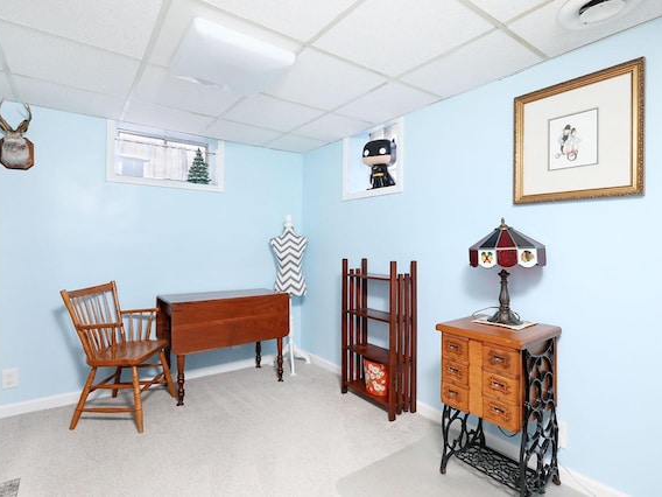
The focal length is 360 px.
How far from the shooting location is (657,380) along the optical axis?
156cm

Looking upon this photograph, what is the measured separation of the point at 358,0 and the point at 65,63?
1.59m

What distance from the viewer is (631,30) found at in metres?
1.62

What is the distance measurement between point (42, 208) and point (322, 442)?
8.14ft

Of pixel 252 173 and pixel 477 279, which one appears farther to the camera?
pixel 252 173

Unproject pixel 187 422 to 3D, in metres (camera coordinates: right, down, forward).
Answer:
(-0.94, 1.14, 2.30)

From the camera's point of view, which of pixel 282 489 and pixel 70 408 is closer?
pixel 282 489

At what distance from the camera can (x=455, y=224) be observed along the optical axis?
2.35 m

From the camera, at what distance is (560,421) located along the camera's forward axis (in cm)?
185

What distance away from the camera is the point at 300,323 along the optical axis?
376 cm

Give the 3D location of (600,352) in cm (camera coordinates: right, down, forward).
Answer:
(127, 49, 173)

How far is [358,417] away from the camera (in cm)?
244

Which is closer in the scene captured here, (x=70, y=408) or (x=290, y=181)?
(x=70, y=408)

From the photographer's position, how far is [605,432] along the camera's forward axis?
1.70 m

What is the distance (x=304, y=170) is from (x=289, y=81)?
1682 millimetres

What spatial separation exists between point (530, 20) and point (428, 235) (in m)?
1.31

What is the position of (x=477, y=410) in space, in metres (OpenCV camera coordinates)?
(0.70, 0.78, 1.74)

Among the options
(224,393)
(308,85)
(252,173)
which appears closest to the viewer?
(308,85)

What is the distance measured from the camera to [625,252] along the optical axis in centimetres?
166

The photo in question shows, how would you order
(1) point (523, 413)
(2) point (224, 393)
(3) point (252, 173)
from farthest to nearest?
(3) point (252, 173) → (2) point (224, 393) → (1) point (523, 413)

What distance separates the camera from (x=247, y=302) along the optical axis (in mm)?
2875

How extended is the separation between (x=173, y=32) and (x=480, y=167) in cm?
181

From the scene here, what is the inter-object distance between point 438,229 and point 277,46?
149 centimetres
